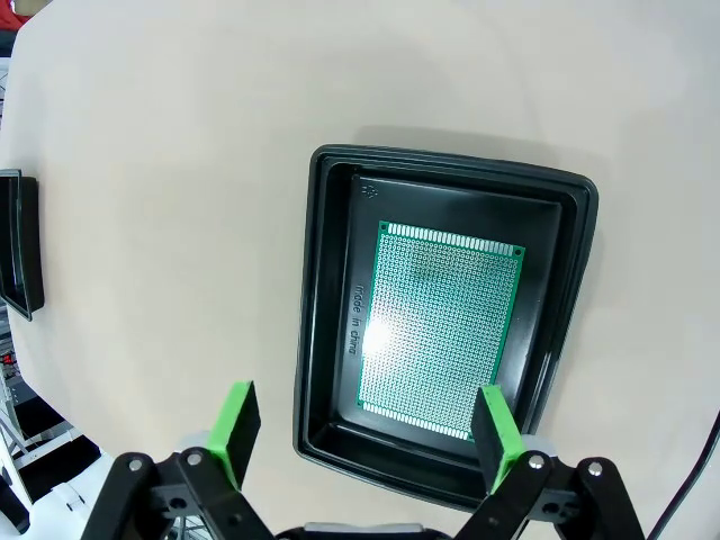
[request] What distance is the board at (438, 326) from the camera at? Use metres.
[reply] 0.23 metres.
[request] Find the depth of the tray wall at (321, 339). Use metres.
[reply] 0.23 metres.
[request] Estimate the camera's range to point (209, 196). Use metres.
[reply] 0.27 metres.
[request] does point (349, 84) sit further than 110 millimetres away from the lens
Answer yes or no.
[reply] Yes.
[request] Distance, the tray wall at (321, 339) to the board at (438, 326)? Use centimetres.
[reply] 7 centimetres.
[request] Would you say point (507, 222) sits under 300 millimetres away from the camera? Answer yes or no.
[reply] Yes.
